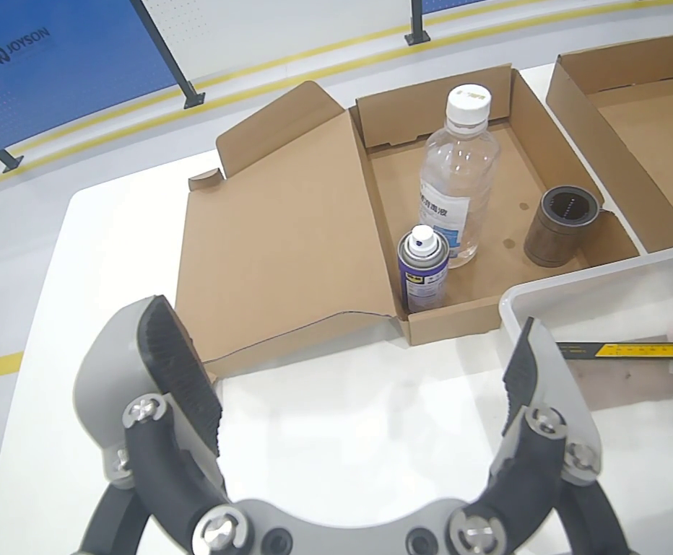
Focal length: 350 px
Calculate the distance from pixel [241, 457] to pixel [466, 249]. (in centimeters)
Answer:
30.7 cm.
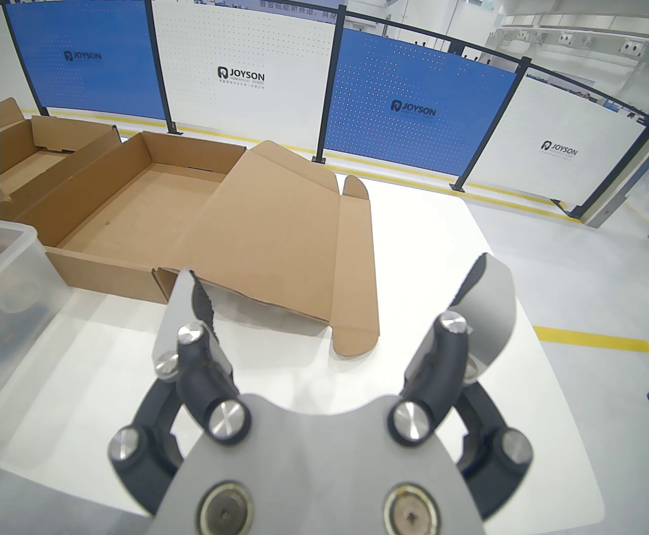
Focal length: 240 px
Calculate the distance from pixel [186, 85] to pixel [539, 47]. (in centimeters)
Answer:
374.5 cm.
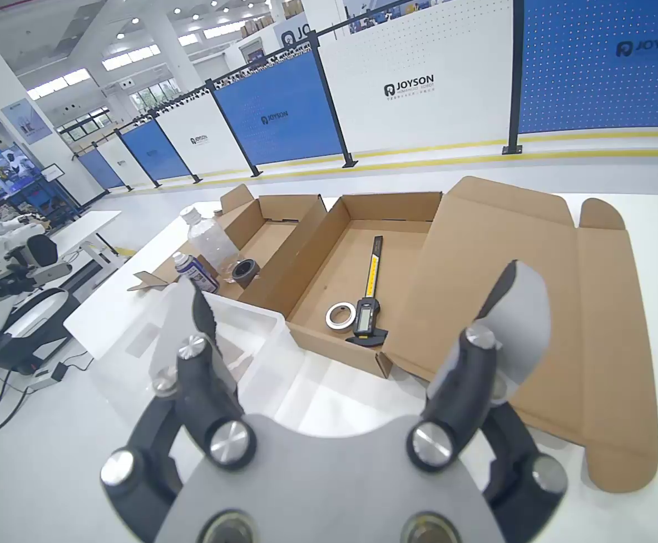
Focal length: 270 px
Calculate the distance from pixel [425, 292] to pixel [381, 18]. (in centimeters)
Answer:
258.5 cm.
